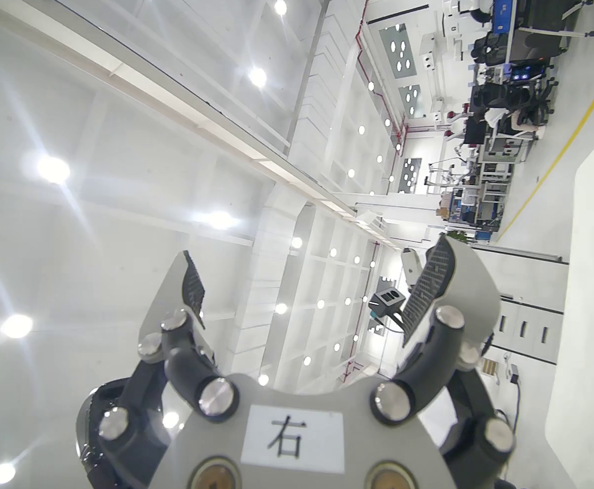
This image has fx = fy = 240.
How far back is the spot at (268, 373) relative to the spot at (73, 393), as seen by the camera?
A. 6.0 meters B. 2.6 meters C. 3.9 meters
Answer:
B
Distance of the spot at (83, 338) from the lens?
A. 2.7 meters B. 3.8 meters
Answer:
B
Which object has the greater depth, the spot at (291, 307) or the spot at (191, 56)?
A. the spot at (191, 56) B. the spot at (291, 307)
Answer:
B
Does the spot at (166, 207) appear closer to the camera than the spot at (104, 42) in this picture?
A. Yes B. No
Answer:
B
